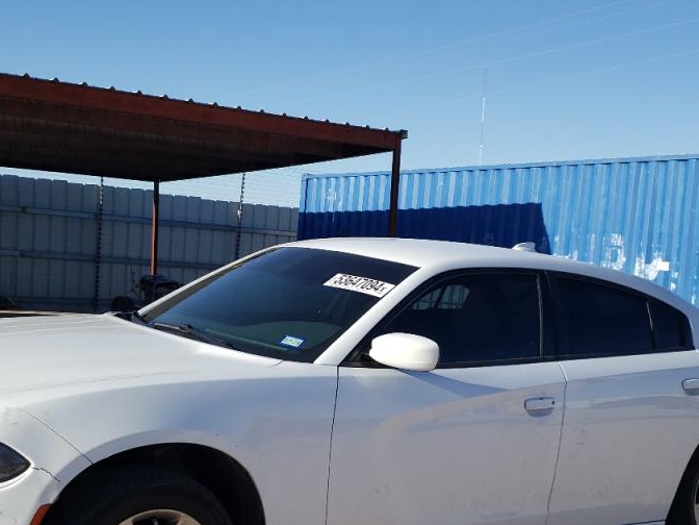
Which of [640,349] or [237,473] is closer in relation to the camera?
[237,473]

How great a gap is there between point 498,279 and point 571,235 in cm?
997

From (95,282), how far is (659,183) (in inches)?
583

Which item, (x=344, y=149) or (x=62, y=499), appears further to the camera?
(x=344, y=149)

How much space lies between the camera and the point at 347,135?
597 inches

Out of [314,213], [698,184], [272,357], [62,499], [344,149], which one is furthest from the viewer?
[314,213]

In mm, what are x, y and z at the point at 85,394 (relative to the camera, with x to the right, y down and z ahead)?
(-860, 429, 3211)

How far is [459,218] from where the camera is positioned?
16366 mm

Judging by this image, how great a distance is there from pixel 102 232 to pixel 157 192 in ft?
8.00

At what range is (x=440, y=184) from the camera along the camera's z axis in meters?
16.7

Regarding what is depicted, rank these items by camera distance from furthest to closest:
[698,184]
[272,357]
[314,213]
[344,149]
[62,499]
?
[314,213] > [344,149] > [698,184] > [272,357] > [62,499]

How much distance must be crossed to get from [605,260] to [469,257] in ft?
31.8

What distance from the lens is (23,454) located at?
3.04 metres

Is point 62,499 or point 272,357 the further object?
point 272,357

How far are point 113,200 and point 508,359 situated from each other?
20.8m

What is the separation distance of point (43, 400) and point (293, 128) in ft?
38.2

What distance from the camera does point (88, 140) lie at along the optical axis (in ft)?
57.2

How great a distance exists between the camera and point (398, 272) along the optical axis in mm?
4323

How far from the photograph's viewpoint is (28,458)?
3.04 meters

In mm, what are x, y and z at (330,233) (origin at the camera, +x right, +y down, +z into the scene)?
(-365, -525, 18686)

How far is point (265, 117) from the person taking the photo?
46.4ft

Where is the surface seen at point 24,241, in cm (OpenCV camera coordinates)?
(-751, -49, 2288)

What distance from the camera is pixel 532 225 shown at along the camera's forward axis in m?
14.9
